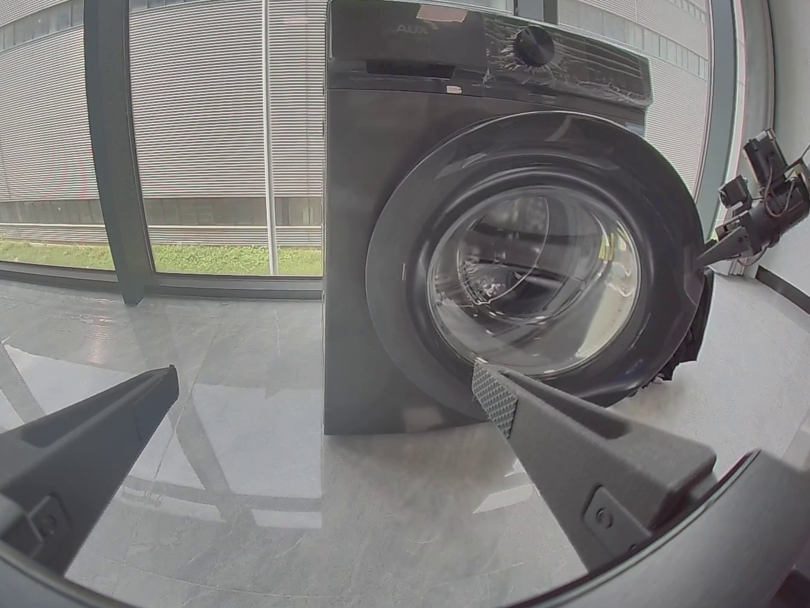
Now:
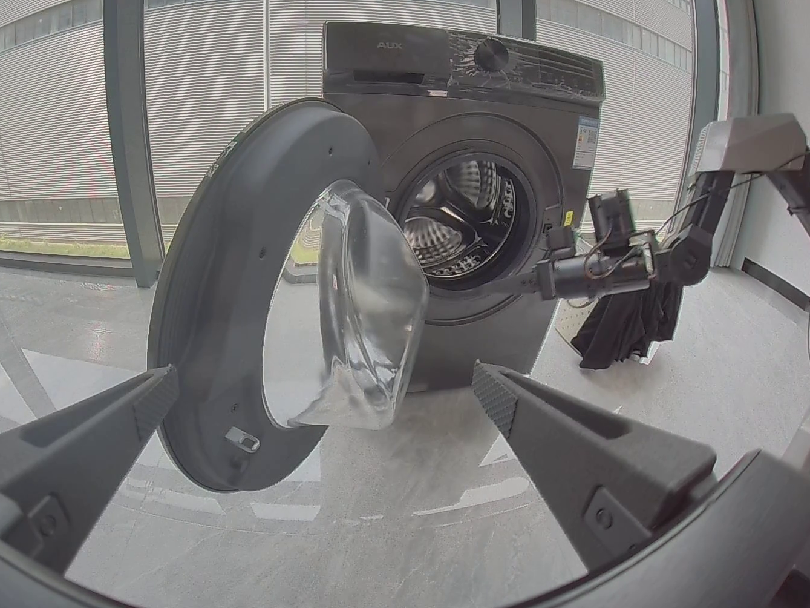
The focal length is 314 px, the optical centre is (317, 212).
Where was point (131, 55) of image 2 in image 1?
[115, 51]
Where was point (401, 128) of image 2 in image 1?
[425, 133]
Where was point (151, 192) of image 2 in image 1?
[138, 197]
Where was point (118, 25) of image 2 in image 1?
[100, 23]
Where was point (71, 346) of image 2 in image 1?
[54, 368]
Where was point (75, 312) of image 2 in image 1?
[60, 329]
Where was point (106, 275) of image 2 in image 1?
[92, 289]
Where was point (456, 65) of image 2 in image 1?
[493, 57]
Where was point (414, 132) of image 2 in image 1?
[441, 138]
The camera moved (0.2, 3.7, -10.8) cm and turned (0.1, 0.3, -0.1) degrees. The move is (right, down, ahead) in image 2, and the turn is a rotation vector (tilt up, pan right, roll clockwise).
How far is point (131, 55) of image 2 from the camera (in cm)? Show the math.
Same point in image 1: (115, 51)
Lens distortion: too large to triangulate
Depth by eye ≈ 99.7 cm
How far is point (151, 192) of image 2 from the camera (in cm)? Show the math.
Same point in image 1: (138, 197)
Lens distortion: too large to triangulate
Depth by eye ≈ 121.2 cm
